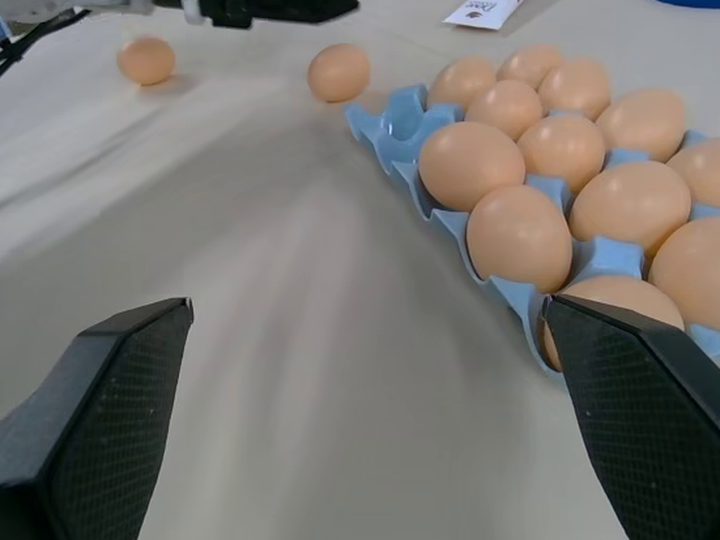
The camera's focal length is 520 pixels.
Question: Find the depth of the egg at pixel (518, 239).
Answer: Its depth is about 0.207m.

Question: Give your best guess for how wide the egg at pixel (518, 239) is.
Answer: I'd estimate 0.042m.

